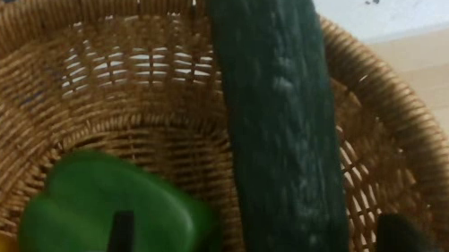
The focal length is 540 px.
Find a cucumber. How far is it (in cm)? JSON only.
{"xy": [266, 32], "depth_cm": 18.8}
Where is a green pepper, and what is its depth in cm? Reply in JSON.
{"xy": [91, 184], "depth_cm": 22.1}
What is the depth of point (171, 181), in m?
0.29
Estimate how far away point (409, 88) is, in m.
0.21
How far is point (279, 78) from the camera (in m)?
0.19
